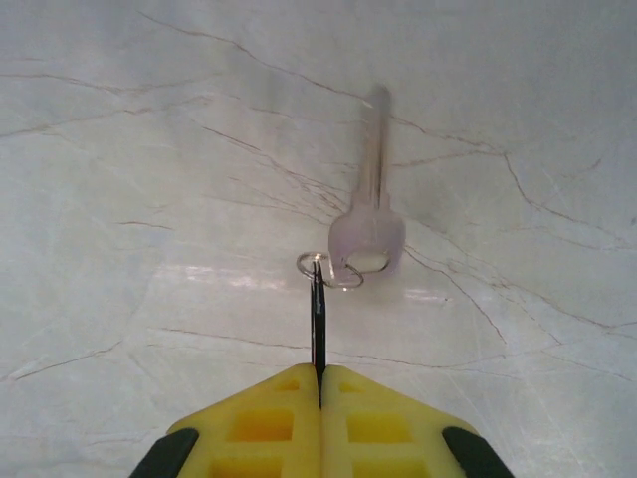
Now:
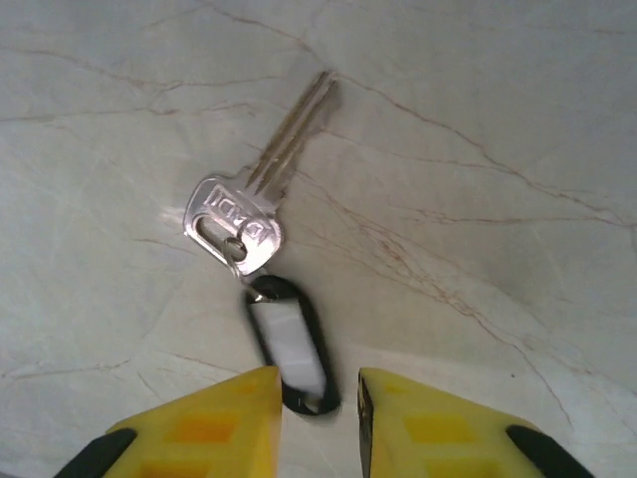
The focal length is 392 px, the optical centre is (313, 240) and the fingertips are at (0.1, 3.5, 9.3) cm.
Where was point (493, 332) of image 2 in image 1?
[422, 261]
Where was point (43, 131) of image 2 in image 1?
[40, 140]
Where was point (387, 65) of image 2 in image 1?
[303, 54]
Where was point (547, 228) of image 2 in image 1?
[444, 165]
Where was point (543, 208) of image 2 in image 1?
[437, 149]
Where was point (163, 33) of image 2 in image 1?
[134, 49]
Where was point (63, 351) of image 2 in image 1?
[60, 342]
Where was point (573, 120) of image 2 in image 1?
[442, 78]
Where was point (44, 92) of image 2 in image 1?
[41, 107]
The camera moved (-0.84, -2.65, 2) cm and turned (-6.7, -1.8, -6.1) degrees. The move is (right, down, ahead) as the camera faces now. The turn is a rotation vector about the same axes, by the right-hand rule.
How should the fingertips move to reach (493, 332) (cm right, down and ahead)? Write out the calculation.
Same point in image 1: (422, 261)
Lens distortion: small
With the camera's turn undone = (422, 261) rotated by (6.7, 1.8, 6.1) degrees = (435, 227)
Shift in y = 227 - 332 = -105 px
Pixels from centre = 227 - 240 = -13 px
Depth = (focal length · move down - pixels from centre · move ahead) / shift = (392 · (-2.65) - (-13) · 2) / (-105) = (-1038.8 - (-26)) / (-105) = -1012.8 / (-105) = 9.6 cm
Right of the camera = (x - centre x) · depth / focal length = (493 - 313) · 9.6 / 392 = 4.4 cm
Down from the camera = (y - centre y) · depth / focal length = (332 - 240) · 9.6 / 392 = 2.3 cm
From the fingertips = (right, down, depth) - fingertips = (4.4, 2.3, 9.6) - (0.1, 3.5, 9.3) = (4.3, -1.2, 0.3) cm
Between the fingers? maybe
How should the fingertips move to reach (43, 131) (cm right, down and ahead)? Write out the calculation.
Same point in image 1: (40, 140)
Lens distortion: small
With the camera's turn undone = (40, 140) rotated by (6.7, 1.8, 6.1) degrees = (62, 63)
Shift in y = 63 - 131 = -68 px
Pixels from centre = 63 - 240 = -177 px
Depth = (focal length · move down - pixels from centre · move ahead) / shift = (392 · (-2.65) - (-177) · 2) / (-68) = (-1038.8 - (-354)) / (-68) = -684.8 / (-68) = 10.1 cm
Right of the camera = (x - centre x) · depth / focal length = (43 - 313) · 10.1 / 392 = -7.0 cm
Down from the camera = (y - centre y) · depth / focal length = (131 - 240) · 10.1 / 392 = -2.8 cm
From the fingertips = (right, down, depth) - fingertips = (-7.0, -2.8, 10.1) - (0.1, 3.5, 9.3) = (-7.1, -6.3, 0.8) cm
Between the fingers? no
